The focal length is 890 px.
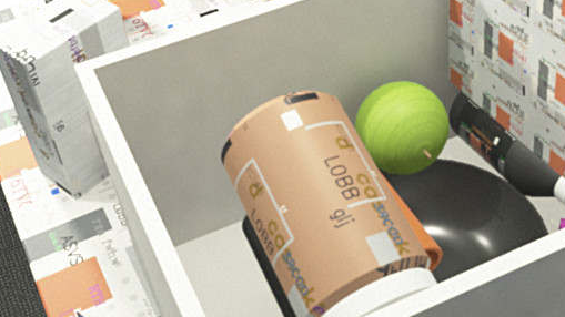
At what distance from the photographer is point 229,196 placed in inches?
30.98

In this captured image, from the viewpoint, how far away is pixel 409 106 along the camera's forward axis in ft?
2.34

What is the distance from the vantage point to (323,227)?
0.50 metres

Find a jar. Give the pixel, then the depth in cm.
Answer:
(323, 212), 49.9 cm

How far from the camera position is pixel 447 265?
0.75 meters

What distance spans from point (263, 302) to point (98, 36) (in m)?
0.27

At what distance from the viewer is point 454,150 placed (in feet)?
2.80

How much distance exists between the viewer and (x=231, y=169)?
54.5 centimetres

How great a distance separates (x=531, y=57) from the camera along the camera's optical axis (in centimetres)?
64.7

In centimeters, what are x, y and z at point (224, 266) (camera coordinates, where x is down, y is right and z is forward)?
(9.4, -5.0, 77.9)

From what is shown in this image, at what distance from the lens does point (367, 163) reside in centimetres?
52.8

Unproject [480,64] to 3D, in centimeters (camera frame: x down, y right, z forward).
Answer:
(-7.7, 16.2, 72.1)
